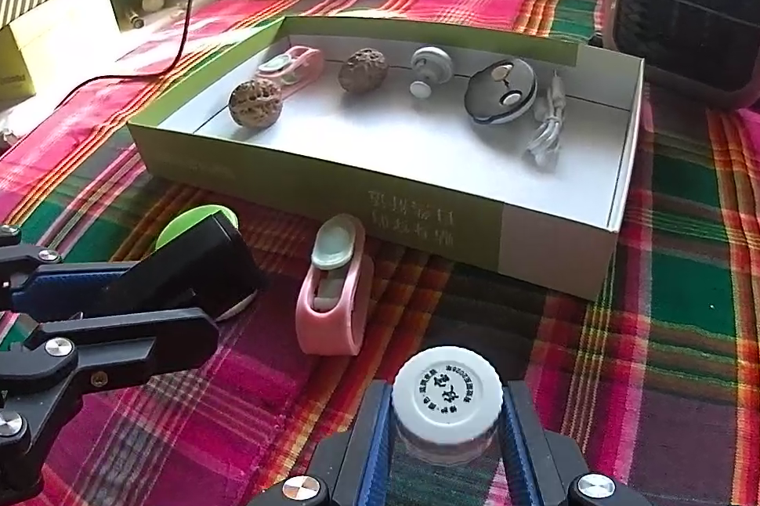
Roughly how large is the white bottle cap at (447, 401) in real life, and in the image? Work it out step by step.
Physical span ≈ 2.9 cm
Edges: (447, 346), (447, 464)
Span in the image = 464 - 346 = 118 px
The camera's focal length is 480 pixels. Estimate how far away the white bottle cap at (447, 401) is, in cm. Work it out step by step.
Depth = focal length * physical span / span in the image = 480 * 2.9 / 118 = 11.8 cm
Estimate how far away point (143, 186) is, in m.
0.230
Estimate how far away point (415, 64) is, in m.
0.262
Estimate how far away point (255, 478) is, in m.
0.131
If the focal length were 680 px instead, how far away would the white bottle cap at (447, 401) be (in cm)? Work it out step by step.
Depth = focal length * physical span / span in the image = 680 * 2.9 / 118 = 16.7 cm
